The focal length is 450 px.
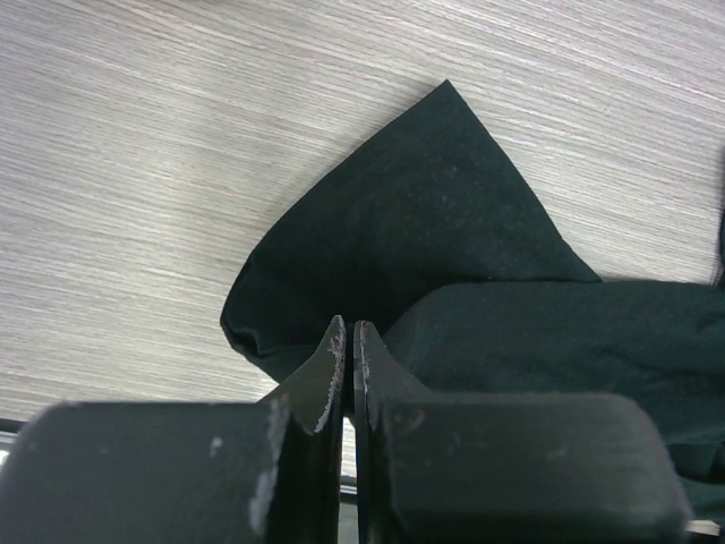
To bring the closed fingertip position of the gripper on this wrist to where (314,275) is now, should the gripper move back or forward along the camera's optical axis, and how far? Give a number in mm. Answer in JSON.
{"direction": "forward", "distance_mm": 136}

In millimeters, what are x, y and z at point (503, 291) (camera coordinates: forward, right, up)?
(302, 95, -12)

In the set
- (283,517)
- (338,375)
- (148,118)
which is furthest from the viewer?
(148,118)

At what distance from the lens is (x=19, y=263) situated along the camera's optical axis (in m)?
0.269

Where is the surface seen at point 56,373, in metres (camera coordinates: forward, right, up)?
(0.284, -0.198, -0.064)

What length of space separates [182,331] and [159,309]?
2.0cm

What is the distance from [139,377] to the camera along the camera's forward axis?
0.292 meters

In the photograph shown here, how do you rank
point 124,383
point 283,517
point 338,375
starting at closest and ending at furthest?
1. point 283,517
2. point 338,375
3. point 124,383

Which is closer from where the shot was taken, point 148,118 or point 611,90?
point 148,118

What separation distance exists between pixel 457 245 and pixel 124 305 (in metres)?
0.218

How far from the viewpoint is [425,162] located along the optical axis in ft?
0.926

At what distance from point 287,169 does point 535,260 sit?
177mm

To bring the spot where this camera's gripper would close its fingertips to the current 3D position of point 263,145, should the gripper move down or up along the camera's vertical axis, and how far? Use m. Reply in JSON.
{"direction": "up", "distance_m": 0.099}

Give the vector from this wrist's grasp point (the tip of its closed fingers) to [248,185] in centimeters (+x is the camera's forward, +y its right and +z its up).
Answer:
(13.1, -6.9, 7.4)

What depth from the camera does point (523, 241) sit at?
30.0cm

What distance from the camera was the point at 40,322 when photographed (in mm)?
277

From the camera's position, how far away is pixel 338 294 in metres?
0.290

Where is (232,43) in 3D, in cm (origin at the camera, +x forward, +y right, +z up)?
(26.5, -7.9, 13.9)

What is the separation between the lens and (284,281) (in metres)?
0.283

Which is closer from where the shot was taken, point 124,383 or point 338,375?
point 338,375

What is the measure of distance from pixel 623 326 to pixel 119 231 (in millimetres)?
349

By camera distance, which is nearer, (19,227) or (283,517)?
(283,517)

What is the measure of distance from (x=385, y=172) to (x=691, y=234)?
238 mm

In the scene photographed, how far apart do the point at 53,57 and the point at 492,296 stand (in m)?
0.304

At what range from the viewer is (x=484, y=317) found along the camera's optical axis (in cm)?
30.2

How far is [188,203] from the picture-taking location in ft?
0.909

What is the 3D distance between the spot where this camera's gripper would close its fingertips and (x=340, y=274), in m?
0.141
